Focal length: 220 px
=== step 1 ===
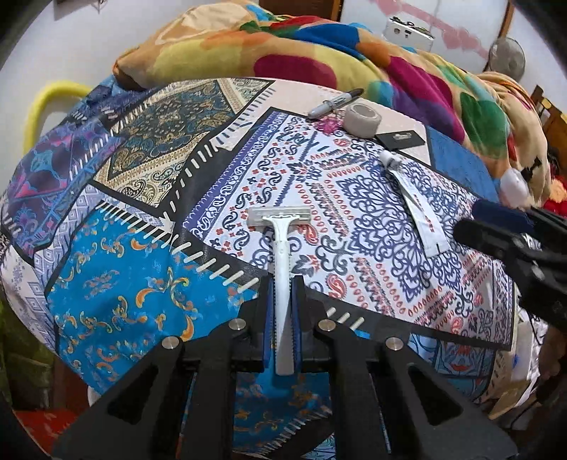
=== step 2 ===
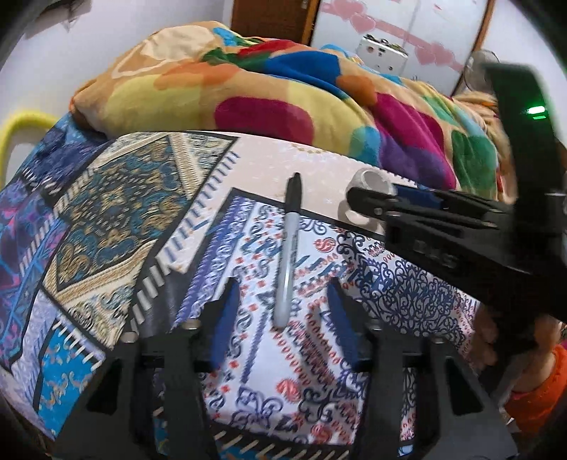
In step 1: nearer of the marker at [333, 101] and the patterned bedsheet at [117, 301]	the patterned bedsheet
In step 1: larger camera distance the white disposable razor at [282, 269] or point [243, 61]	point [243, 61]
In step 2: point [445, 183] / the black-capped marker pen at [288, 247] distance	0.278 m
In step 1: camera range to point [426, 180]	0.182 m
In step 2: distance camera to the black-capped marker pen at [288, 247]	0.154 m
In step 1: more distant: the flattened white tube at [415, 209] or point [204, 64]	point [204, 64]
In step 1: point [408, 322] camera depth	0.118 m
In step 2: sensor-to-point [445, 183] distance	0.260 m
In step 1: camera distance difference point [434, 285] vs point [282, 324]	0.023 m
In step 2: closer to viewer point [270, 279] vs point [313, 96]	point [270, 279]
